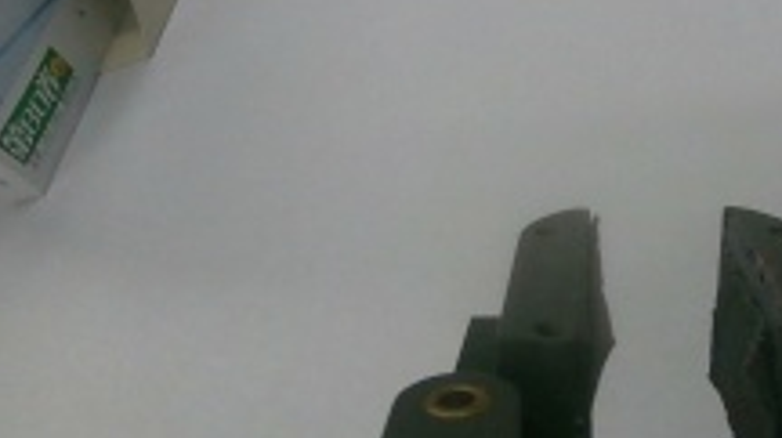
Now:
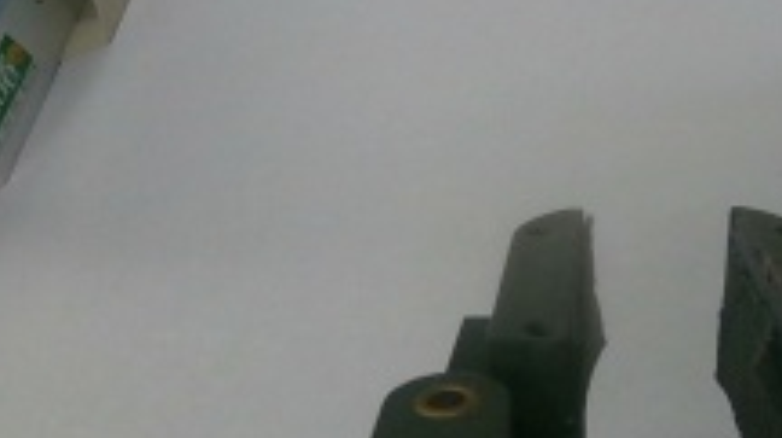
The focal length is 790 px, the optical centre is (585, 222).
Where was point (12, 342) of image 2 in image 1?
[55, 358]
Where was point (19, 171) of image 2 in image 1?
[58, 184]
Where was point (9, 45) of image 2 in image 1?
[51, 57]
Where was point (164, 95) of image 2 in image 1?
[208, 114]
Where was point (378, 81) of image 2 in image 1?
[431, 113]
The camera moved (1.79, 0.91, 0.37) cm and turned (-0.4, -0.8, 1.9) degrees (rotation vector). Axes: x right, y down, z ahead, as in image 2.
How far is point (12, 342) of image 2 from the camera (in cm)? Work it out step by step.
Match in image 1: (55, 358)
Lens distortion: small
Without the rotation = (55, 358) rotated by (0.4, 0.8, -1.9) degrees = (76, 368)
Disparity in x = 76 − 12 = 64 px
Pixels from centre = 76 − 585 = -509 px
Depth = (focal length × move right − pixels from centre × move ahead) / disparity = (790 × 1.79 − (-509) × 0.37) / 64 = (1414.1 − (-188.33)) / 64 = 1602.43 / 64 = 25.0 cm
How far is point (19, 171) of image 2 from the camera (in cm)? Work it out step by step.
Match in image 1: (58, 184)
Lens distortion: small
Without the rotation = (58, 184) rotated by (0.4, 0.8, -1.9) degrees = (73, 196)
Disparity in x = 73 − 19 = 54 px
Pixels from centre = 73 − 585 = -512 px
Depth = (focal length × move right − pixels from centre × move ahead) / disparity = (790 × 1.79 − (-512) × 0.37) / 54 = (1414.1 − (-189.44)) / 54 = 1603.54 / 54 = 29.7 cm
